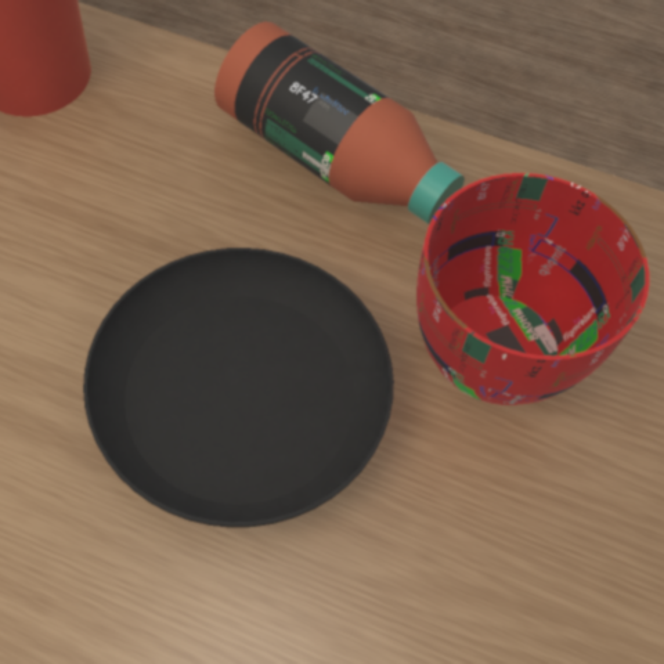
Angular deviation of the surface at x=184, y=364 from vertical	90 degrees
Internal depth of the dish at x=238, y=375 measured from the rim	2.0 cm
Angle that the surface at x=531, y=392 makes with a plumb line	9 degrees
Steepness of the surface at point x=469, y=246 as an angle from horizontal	76 degrees
